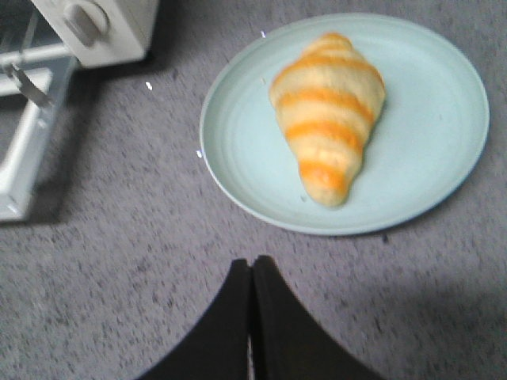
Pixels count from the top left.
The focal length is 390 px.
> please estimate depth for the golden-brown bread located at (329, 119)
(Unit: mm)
261 mm
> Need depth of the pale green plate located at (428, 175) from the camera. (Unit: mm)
264 mm
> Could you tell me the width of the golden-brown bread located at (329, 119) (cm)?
7.8 cm
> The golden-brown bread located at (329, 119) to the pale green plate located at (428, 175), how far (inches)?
3.0 in
